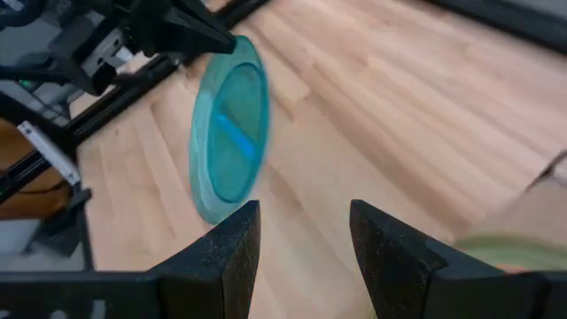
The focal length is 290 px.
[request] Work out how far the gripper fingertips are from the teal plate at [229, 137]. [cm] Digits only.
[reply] 15.6
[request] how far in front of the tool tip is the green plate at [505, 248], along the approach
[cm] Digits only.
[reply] 4.7
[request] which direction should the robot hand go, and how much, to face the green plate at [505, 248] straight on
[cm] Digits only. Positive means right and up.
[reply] [+12.4, -5.3]
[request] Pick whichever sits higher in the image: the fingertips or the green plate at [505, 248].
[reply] the fingertips
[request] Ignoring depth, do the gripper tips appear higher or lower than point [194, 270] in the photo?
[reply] higher
